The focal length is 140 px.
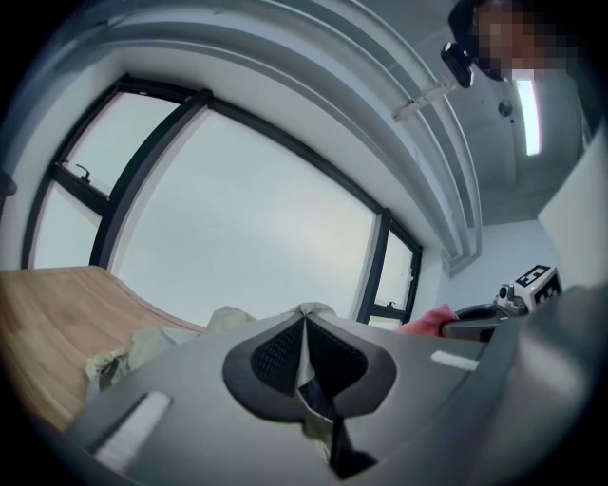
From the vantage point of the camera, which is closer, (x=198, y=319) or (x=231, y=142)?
(x=198, y=319)

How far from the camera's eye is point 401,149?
2.670 ft

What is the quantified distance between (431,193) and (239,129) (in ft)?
5.36

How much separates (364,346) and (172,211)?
89.8cm

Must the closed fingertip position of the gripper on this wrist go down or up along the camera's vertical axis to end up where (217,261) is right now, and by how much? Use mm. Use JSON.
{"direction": "down", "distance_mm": 42}

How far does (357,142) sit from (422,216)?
893 mm

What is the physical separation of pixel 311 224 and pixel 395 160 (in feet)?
2.80

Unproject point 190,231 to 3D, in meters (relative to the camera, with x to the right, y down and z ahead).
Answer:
(-0.571, -0.060, 0.620)

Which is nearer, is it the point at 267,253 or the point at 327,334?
the point at 327,334

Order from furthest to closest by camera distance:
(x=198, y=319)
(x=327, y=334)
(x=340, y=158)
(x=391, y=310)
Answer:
1. (x=391, y=310)
2. (x=340, y=158)
3. (x=198, y=319)
4. (x=327, y=334)

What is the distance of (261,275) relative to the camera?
2.535 feet

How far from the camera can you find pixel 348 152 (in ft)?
2.64

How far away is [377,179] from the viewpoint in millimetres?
922

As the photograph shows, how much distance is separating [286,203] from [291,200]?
0.04 meters

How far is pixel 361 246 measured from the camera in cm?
112.8

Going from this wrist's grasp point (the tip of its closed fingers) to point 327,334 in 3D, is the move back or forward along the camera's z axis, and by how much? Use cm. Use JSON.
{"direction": "back", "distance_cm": 3.1}

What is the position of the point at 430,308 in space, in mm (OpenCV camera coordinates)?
(1406, 729, 1190)

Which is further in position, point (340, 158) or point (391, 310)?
point (391, 310)

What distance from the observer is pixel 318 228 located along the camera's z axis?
952 millimetres

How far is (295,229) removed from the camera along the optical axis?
0.88 metres

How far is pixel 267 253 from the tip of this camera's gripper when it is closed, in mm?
714

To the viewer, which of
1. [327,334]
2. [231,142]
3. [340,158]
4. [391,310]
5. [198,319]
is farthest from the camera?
[391,310]

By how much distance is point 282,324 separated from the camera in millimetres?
87

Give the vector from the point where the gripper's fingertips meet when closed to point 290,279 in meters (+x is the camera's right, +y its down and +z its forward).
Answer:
(-0.085, 0.167, 0.735)

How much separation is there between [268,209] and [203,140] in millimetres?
594

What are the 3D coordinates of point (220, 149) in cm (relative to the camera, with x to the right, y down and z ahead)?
(-48.3, -55.2, 69.1)

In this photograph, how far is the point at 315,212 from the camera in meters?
0.95
